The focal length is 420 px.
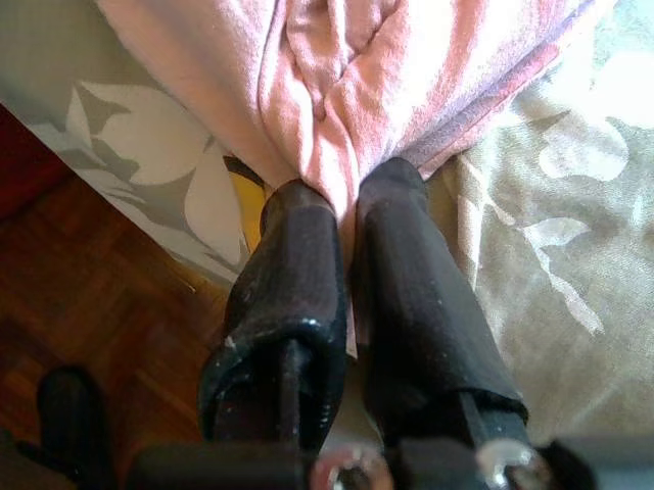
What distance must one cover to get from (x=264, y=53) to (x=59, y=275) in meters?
0.70

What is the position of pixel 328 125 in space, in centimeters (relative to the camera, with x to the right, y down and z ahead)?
(0.1, -2.5, 8.5)

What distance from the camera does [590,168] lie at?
3.91 inches

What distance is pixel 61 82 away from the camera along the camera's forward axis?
0.12 meters

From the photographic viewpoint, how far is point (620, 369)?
0.334ft

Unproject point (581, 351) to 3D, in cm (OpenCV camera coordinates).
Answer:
(6.5, 2.7, 10.2)

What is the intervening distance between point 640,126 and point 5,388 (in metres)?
0.82

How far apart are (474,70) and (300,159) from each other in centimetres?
4.4

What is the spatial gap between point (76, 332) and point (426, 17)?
0.72 m

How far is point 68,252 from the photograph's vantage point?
0.65m

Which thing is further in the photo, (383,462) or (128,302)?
(128,302)

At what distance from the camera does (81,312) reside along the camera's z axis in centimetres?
64.4

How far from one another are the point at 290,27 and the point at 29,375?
0.76 metres

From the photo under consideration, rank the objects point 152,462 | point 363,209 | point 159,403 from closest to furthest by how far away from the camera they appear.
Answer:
1. point 152,462
2. point 363,209
3. point 159,403

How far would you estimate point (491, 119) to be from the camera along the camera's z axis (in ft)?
0.32

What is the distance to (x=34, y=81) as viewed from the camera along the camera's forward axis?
0.13 metres

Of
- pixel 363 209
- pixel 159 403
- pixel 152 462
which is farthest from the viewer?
pixel 159 403

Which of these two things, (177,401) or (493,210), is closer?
(493,210)

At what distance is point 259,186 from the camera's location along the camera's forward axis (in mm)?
93

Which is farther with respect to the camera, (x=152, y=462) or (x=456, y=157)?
(x=456, y=157)

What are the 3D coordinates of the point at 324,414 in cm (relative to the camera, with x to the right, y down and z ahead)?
(0.0, 3.2, 7.6)

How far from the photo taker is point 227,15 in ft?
0.26

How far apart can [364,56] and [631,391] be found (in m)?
0.10
